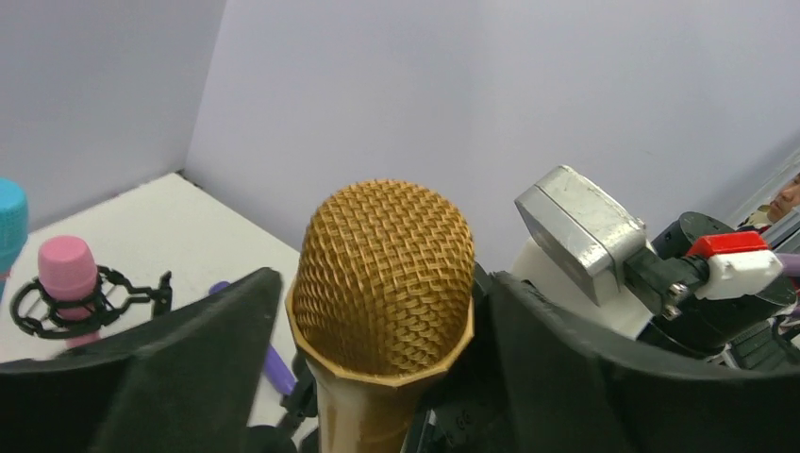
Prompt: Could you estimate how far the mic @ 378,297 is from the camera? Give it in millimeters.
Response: 91

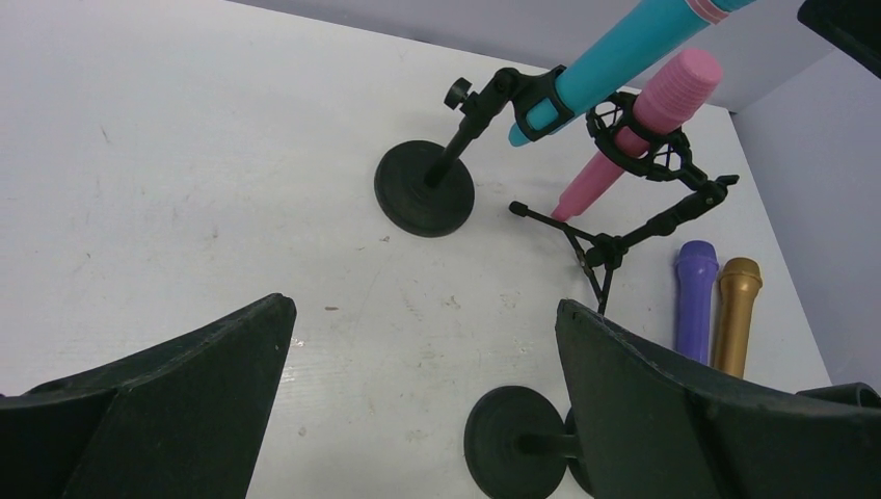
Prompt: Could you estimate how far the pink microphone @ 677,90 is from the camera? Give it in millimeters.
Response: 340

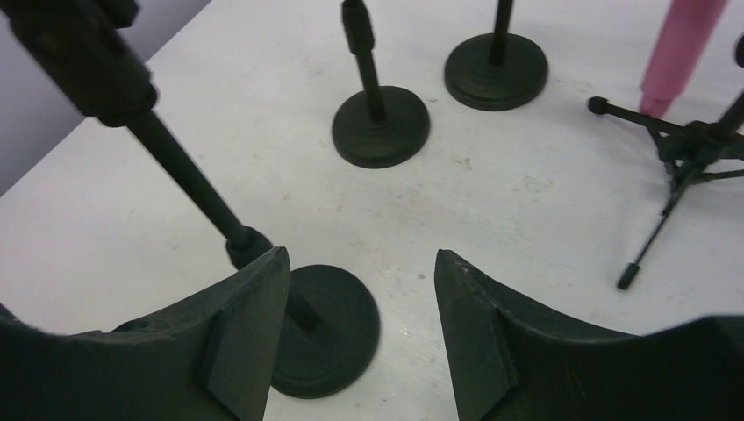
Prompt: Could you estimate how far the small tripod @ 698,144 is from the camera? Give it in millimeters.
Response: 281

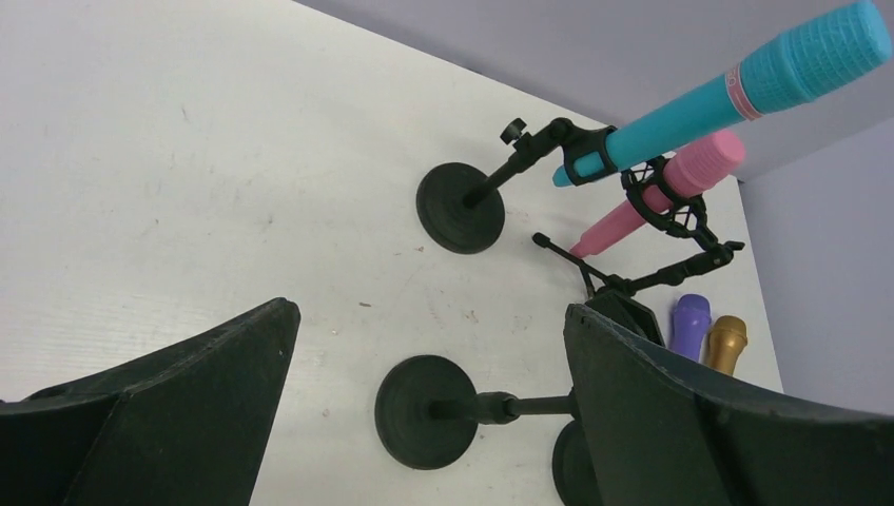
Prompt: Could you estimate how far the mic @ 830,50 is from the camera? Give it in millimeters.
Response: 244

